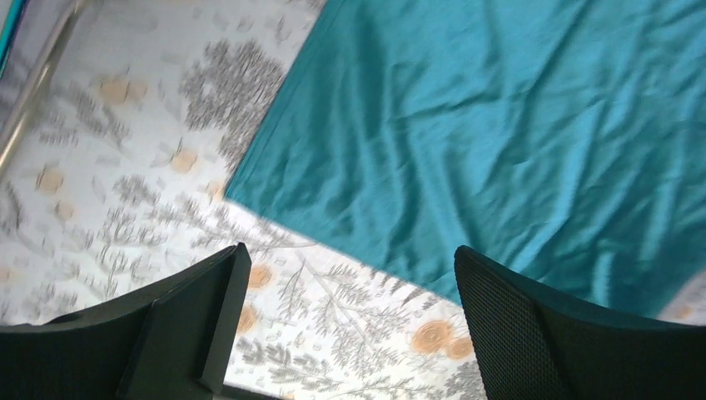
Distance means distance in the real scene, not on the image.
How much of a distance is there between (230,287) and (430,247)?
0.18 metres

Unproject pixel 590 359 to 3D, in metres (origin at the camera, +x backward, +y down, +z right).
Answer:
(-0.062, 0.027, 0.041)

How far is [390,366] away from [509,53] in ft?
0.90

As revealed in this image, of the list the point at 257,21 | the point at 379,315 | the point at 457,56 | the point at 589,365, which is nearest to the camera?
the point at 589,365

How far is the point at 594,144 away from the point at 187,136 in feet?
0.96

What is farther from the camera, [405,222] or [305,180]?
[405,222]

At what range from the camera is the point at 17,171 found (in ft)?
0.61

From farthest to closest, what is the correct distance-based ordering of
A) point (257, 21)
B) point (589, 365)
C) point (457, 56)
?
point (457, 56), point (257, 21), point (589, 365)

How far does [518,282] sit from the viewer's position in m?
0.10

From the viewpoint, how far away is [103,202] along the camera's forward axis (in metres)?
0.20

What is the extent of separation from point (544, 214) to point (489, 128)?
101 mm

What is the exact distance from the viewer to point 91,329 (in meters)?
0.06

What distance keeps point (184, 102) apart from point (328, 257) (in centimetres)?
13.6

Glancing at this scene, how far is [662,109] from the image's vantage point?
0.929 feet

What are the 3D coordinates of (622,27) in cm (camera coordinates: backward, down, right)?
(-24.2, -12.1, 18.3)

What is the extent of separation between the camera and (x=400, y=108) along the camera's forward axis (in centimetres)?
22.5

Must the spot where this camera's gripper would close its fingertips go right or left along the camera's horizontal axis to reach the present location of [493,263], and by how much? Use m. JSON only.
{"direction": "right", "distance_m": 0.047}

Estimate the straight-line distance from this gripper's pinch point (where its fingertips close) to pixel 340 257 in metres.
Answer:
0.11

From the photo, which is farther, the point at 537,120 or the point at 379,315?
the point at 379,315

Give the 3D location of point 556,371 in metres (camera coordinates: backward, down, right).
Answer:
(-0.073, 0.034, 0.041)

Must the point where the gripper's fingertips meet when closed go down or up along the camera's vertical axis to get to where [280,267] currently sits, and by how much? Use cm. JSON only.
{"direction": "down", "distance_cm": 2.6}

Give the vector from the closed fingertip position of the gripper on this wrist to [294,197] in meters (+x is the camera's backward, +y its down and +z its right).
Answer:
(-0.083, -0.023, -0.037)

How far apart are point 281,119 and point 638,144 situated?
11.41 inches

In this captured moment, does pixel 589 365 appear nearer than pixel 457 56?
Yes

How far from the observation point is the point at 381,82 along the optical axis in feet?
0.71

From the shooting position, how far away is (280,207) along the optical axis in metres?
0.23

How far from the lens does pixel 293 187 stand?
0.751 ft
